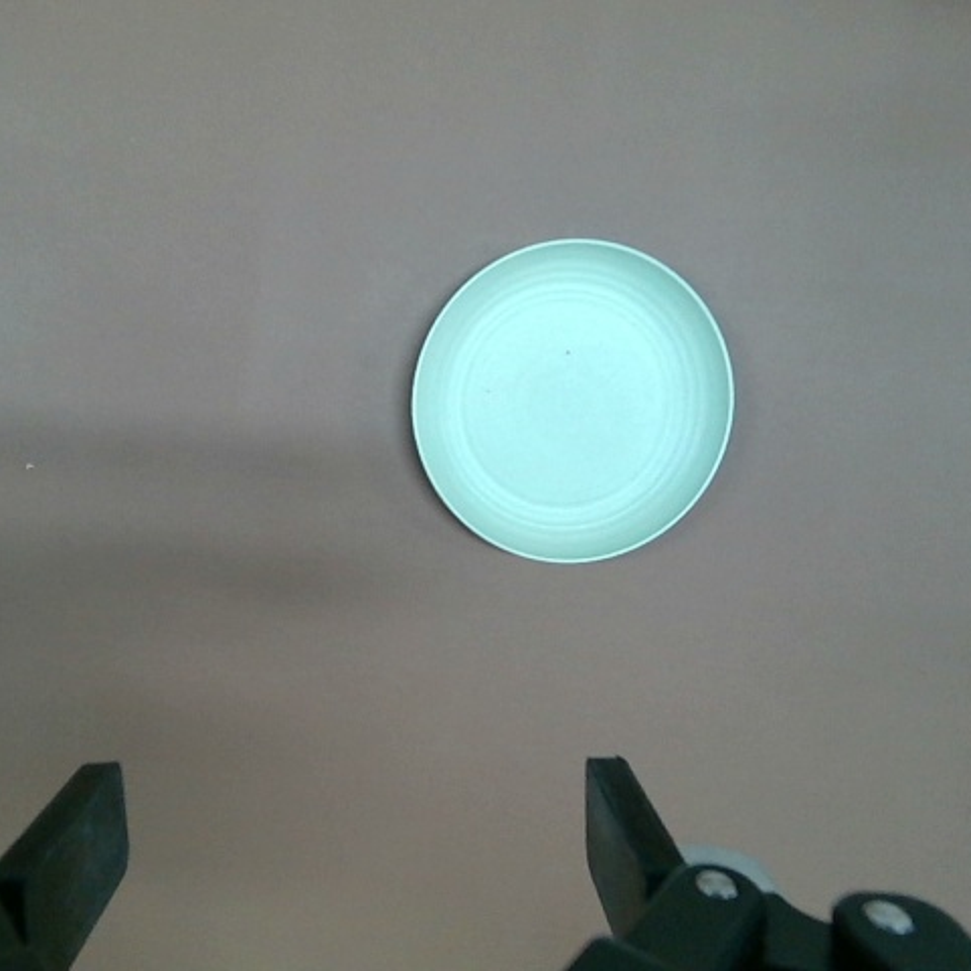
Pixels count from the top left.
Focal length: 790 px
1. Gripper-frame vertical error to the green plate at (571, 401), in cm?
up by 7.5 centimetres
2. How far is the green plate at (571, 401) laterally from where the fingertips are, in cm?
right by 13.2 centimetres
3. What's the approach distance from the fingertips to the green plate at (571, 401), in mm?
409 millimetres
